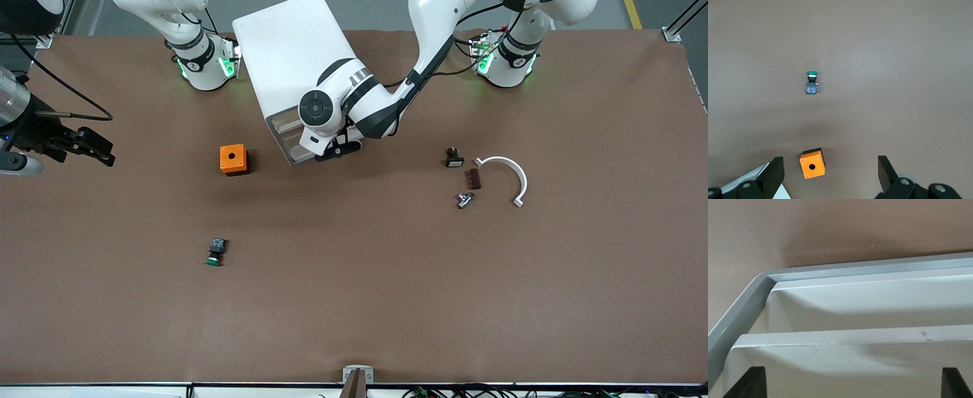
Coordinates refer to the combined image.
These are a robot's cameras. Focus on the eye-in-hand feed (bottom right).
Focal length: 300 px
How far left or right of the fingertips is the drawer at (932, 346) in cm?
right by 4.6
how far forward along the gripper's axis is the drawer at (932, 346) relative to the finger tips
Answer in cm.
1.3
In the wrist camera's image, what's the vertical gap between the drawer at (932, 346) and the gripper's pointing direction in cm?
up by 1.7
